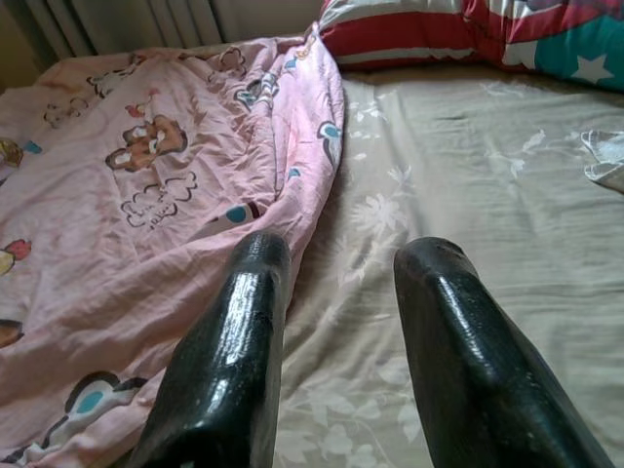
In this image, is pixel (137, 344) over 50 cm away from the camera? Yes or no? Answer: No
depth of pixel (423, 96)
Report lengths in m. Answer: 0.841 m
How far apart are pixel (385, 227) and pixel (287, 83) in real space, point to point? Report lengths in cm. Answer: 51.3 cm
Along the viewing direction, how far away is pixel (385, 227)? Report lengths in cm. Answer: 57.2 cm
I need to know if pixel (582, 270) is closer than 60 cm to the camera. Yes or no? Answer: Yes
